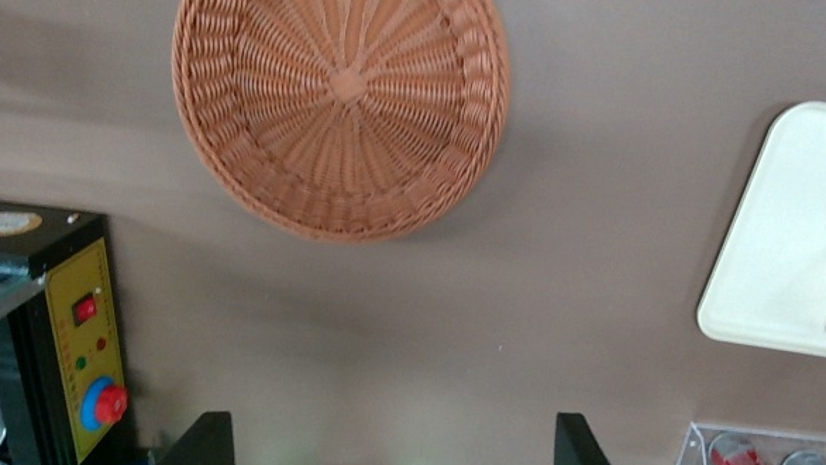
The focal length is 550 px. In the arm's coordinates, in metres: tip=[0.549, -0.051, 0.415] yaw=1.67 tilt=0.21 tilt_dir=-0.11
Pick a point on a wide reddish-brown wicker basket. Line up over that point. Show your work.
Wide reddish-brown wicker basket: at (343, 72)
Going straight down, the gripper lands at: (441, 149)
Error right in the image ≈ -0.092 m
Error up in the image ≈ 0.073 m
Image right, in the arm's axes = (cos(yaw), sin(yaw)) = (cos(1.67), sin(1.67)) = (-0.099, 0.995)
Image up, in the arm's axes = (-sin(yaw), cos(yaw)) = (-0.995, -0.099)
Move = error right × image right + error up × image up = -0.092 × (-0.099, 0.995) + 0.073 × (-0.995, -0.099) = (-0.064, -0.099) m
Target = tip + move = (0.549, -0.051) + (-0.064, -0.099) = (0.485, -0.150) m
Distance to move = √((-0.064)² + (-0.099)²) = 0.118 m
Lined up already (within 0.02 m)? 0.118 ≥ 0.02, so no
